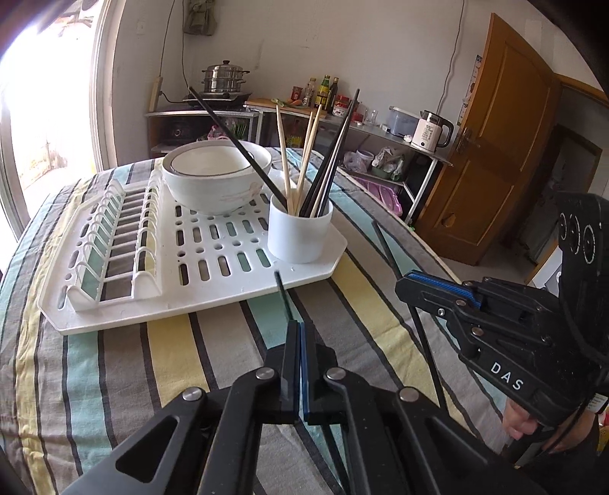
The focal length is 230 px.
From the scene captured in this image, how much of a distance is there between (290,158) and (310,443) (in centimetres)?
55.7

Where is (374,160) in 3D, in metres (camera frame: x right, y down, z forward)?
(0.497, -0.723, 1.429)

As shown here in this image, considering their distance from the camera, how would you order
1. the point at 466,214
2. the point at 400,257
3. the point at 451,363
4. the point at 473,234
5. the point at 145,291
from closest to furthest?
the point at 145,291, the point at 451,363, the point at 400,257, the point at 466,214, the point at 473,234

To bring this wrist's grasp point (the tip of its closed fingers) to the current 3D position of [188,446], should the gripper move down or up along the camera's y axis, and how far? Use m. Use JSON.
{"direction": "down", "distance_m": 0.017}

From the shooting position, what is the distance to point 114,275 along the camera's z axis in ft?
0.67

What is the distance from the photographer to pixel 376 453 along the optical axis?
44 millimetres

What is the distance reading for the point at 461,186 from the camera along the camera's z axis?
1.23 m

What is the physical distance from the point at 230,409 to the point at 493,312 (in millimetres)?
169

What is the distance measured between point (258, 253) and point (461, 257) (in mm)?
1956

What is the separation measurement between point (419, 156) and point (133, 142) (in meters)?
1.85

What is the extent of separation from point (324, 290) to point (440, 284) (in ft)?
0.46

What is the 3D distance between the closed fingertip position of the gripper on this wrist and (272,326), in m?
0.09

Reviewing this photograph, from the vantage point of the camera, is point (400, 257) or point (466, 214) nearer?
point (400, 257)

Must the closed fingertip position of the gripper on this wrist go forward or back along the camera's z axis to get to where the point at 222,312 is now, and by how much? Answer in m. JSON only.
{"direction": "forward", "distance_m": 0.082}

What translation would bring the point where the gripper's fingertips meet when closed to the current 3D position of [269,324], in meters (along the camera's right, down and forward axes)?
(-0.030, 0.020, 0.084)

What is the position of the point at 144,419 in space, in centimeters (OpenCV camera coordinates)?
(-12.3, 12.0, 12.3)

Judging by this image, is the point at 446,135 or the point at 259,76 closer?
the point at 446,135

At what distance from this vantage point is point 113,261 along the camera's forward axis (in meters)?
0.21

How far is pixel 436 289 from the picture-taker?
0.13 meters

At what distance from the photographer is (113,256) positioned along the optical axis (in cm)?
21.9

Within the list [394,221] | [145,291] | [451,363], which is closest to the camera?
[145,291]

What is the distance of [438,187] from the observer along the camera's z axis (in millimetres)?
1264

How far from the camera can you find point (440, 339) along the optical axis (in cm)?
23.9

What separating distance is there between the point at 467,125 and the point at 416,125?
0.34 meters

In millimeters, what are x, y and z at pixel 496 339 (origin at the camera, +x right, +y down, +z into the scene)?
(95, 36, 81)

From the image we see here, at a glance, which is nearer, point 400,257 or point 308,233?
point 308,233

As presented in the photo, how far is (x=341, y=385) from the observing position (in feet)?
0.24
